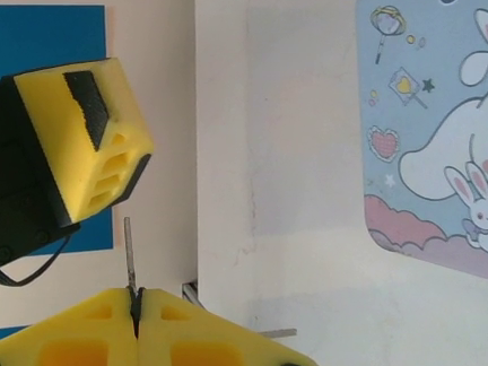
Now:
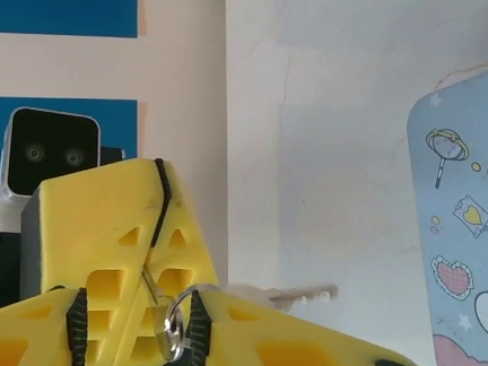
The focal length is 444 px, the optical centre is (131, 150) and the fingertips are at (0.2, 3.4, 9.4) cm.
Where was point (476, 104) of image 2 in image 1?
out of view
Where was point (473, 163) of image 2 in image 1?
[409, 36]
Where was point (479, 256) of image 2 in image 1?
[406, 122]
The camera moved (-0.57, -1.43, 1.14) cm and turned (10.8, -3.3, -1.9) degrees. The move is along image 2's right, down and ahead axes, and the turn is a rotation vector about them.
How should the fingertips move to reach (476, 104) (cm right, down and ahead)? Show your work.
Match in image 1: out of view, so can't triangulate
Depth by eye ≈ 17.1 cm
Right of the camera = (x - centre x) · depth / focal length = (476 - 131) · 17.1 / 444 = 13.3 cm
Down from the camera = (y - centre y) · depth / focal length = (104 - 150) · 17.1 / 444 = -1.8 cm
Offset = (right, down, depth) - fingertips = (13.3, -1.8, 17.1) - (0.2, 3.4, 9.4) = (13.1, -5.2, 7.7) cm
If I closed now, would that point be between the fingertips? no
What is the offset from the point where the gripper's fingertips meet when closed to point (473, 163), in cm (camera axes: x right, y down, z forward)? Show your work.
Match in image 1: (409, 36)
Lens distortion: small
With the camera's turn undone = (409, 36) rotated by (-10.8, 3.3, 1.9) degrees = (440, 129)
Disparity in y = 129 - 163 = -34 px
Pixels from centre = 129 - 150 = -21 px
Depth = (focal length · move down - pixels from centre · move ahead) / disparity = (444 · (-1.43) - (-21) · 1.14) / (-34) = (-634.92 - (-23.94)) / (-34) = -610.98 / (-34) = 18.0 cm
Right of the camera ≈ 14.1 cm
Down from the camera ≈ 0.5 cm
Offset = (right, down, depth) - fingertips = (14.1, 0.5, 18.0) - (0.2, 3.4, 9.4) = (13.9, -2.9, 8.6) cm
If I closed now, would that point be between the fingertips? no
